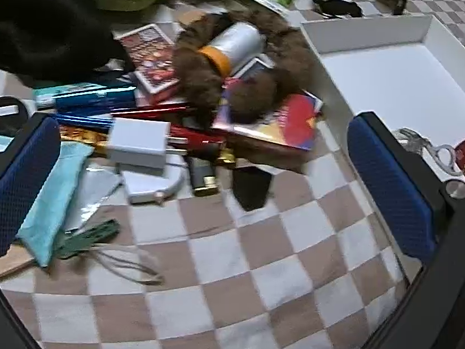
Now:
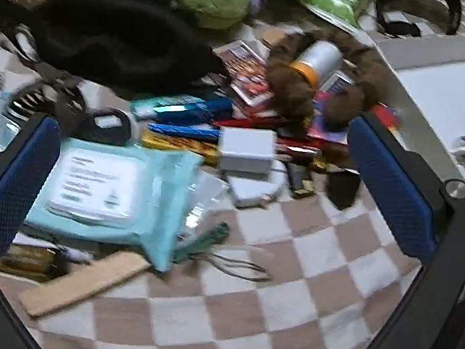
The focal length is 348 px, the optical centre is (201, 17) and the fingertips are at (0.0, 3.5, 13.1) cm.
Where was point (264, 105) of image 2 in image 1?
[168, 93]
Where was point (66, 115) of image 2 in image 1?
out of view
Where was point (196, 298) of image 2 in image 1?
[82, 297]
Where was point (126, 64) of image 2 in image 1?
[27, 51]
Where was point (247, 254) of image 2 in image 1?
[136, 255]
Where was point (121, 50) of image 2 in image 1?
[22, 36]
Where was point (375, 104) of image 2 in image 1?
[293, 92]
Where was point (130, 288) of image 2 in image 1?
[16, 281]
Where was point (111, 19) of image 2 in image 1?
[12, 5]
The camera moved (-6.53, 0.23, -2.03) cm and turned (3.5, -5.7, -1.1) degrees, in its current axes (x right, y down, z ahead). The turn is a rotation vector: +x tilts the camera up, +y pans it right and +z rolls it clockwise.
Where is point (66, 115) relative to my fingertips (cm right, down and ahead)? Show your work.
Match in image 1: out of view, so can't triangulate
Estimated depth ≈ 26.1 cm
Right of the camera ≈ -11.0 cm
Down from the camera ≈ 8.0 cm
Offset = (right, down, depth) - fingertips = (-11.0, 8.0, 26.1) - (0.0, 3.5, 13.1) = (-11.0, 4.5, 13.0) cm
Would the fingertips close on that exact spot? no
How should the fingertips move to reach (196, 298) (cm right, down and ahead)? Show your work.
Match in image 1: (82, 297)
Lens distortion: too large to triangulate
Estimated depth ≈ 18.4 cm
Right of the camera ≈ -0.3 cm
Down from the camera ≈ 19.7 cm
Offset = (right, down, depth) - fingertips = (-0.3, 19.7, 18.4) - (0.0, 3.5, 13.1) = (-0.3, 16.2, 5.3) cm
Would the fingertips close on that exact spot? no
